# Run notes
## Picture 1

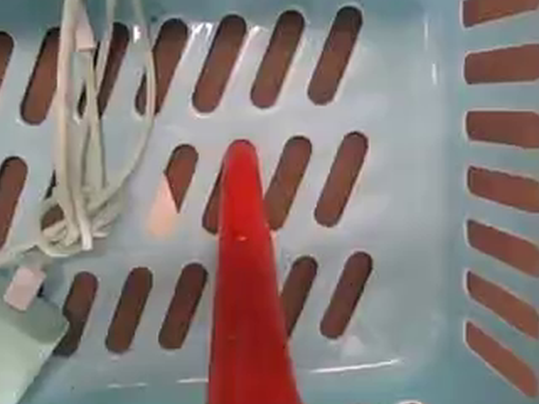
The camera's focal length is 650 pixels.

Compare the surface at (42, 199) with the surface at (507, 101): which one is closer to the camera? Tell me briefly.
Looks like the surface at (507, 101).

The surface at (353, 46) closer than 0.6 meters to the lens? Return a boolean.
true

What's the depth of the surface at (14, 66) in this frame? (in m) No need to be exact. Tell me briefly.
0.24 meters or so.

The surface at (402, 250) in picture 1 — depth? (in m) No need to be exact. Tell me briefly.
0.26 meters, roughly.

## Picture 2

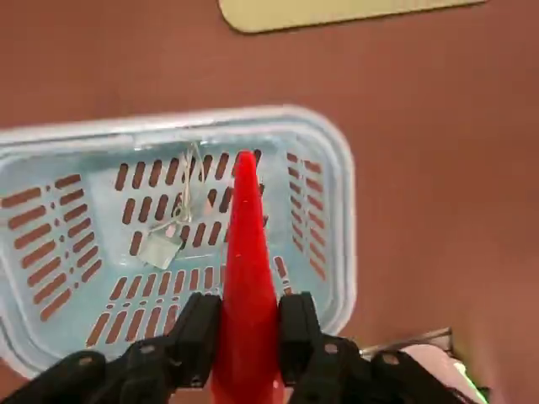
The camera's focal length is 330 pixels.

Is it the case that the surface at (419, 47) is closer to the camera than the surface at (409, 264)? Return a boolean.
true

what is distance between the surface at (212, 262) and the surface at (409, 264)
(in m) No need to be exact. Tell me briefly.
They're about 0.31 meters apart.

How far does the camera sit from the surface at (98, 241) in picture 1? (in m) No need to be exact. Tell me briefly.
I'd say 0.25 meters.

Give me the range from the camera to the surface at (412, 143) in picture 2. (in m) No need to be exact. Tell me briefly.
0.47 meters from the camera.

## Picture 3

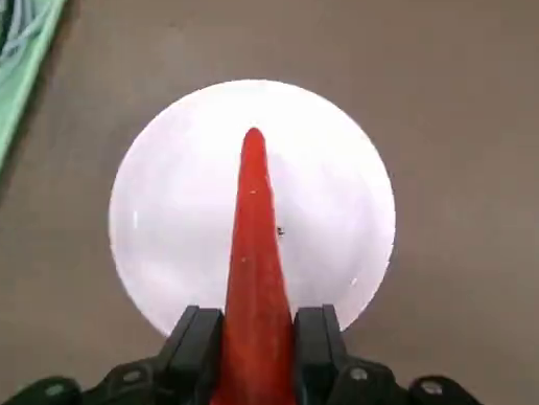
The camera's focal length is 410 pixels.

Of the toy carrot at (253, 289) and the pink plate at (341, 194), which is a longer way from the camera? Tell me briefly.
It would be the pink plate.

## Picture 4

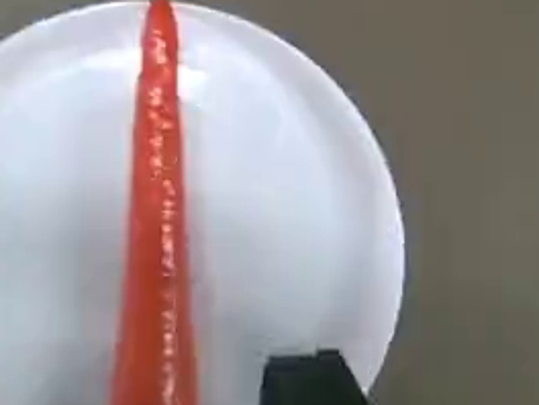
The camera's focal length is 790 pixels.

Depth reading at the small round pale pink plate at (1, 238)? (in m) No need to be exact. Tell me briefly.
Maybe 0.28 meters.

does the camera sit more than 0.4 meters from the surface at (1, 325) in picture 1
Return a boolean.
false

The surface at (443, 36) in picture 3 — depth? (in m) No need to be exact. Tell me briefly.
Its depth is about 0.28 meters.

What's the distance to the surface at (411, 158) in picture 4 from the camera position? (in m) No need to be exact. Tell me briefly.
About 0.31 meters.

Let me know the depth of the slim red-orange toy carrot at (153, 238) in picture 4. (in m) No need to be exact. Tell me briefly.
It's about 0.27 meters away.

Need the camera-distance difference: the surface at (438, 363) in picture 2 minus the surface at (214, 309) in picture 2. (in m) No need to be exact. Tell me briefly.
Just about 0.42 meters.

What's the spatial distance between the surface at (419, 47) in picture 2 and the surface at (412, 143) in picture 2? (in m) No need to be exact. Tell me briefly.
Straight line: 0.13 meters.

